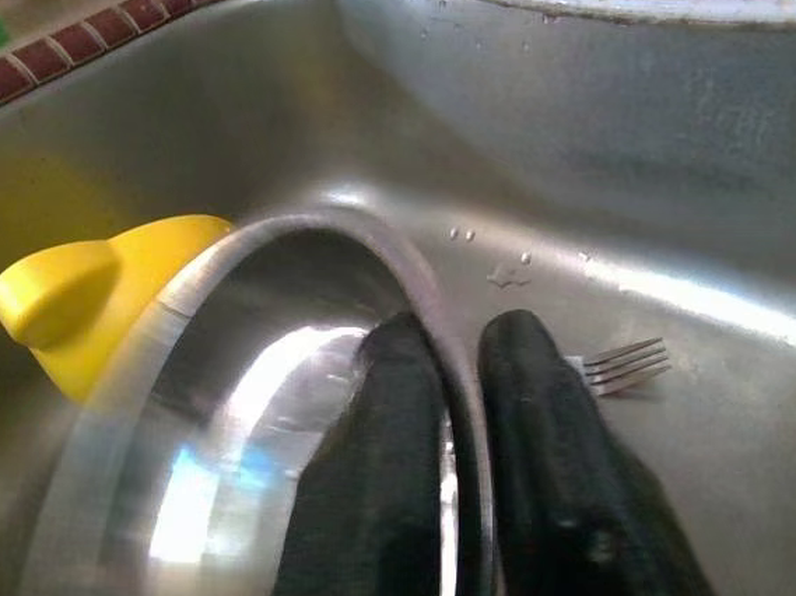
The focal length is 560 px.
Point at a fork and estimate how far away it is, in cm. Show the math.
Location: (623, 364)
Endpoints: (615, 349), (624, 390)
Apparent size = √((624 - 615)² + (390 - 349)²) = 42 px
Physical size ≈ 2.1 cm
Distance from the camera = focal length × physical size / apparent size = 560 × 2.1 / 42 = 28.0 cm
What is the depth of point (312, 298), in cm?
16.0
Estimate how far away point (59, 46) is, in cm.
26.2
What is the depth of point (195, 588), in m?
0.156
